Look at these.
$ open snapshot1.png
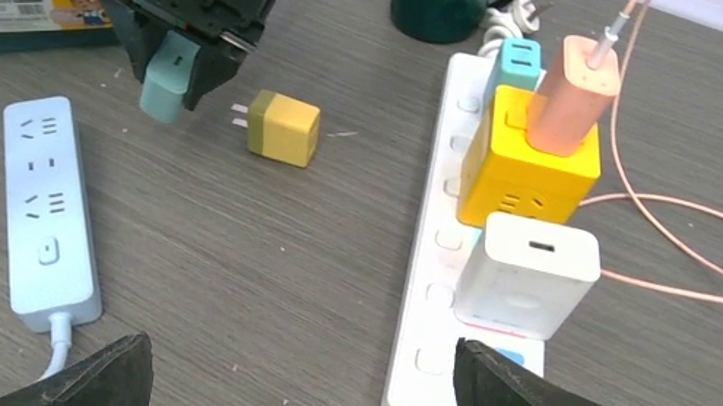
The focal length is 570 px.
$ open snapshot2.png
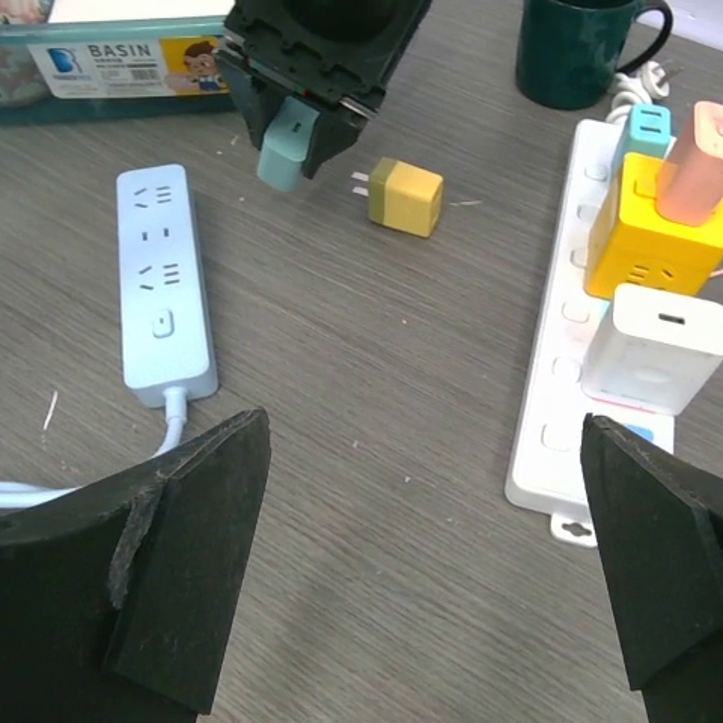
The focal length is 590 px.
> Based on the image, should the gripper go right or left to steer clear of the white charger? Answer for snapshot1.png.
Left.
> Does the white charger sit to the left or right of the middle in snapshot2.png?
Right.
